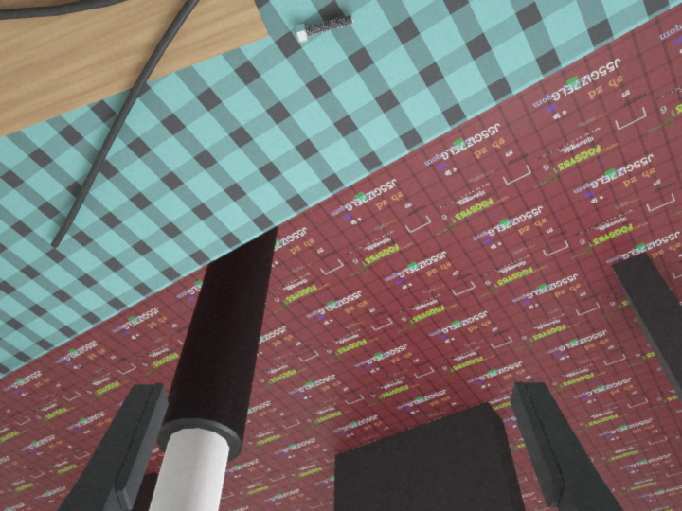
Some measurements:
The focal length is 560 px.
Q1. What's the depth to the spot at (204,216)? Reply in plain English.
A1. The spot at (204,216) lies at roughly 16.7 inches from the camera.

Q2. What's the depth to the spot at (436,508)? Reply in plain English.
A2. The spot at (436,508) lies at roughly 67.0 inches from the camera.

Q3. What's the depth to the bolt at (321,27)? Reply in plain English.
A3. The bolt at (321,27) lies at roughly 12.9 inches from the camera.

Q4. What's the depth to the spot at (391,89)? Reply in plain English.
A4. The spot at (391,89) lies at roughly 14.1 inches from the camera.

